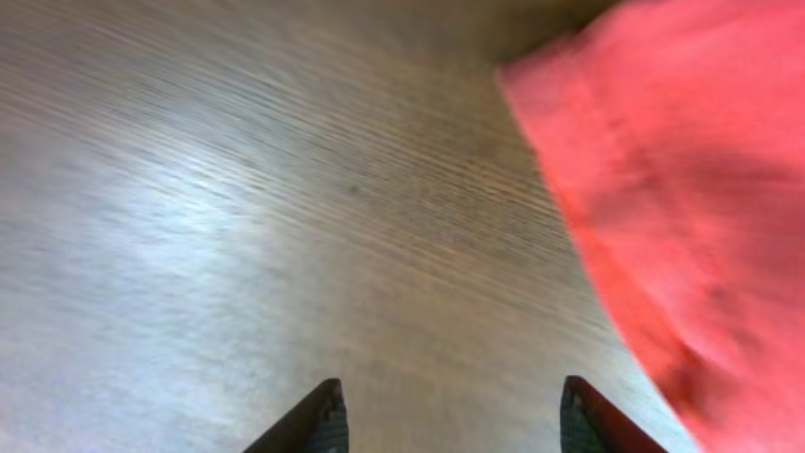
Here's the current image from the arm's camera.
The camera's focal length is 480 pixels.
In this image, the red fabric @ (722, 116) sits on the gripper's right.
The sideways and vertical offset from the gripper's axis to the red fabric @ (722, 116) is 6.2 cm to the right and 4.9 cm up.
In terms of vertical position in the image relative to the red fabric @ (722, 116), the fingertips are further down.
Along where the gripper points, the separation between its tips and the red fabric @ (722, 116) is 3.9 cm.
